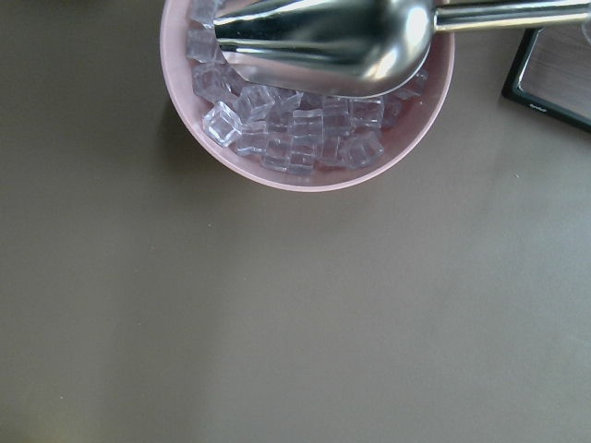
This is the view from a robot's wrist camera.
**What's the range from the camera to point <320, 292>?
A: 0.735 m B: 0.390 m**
B: 0.390 m

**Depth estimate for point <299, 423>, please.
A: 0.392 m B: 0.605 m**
A: 0.392 m

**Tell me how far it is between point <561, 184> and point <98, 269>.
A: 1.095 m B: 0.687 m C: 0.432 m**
C: 0.432 m

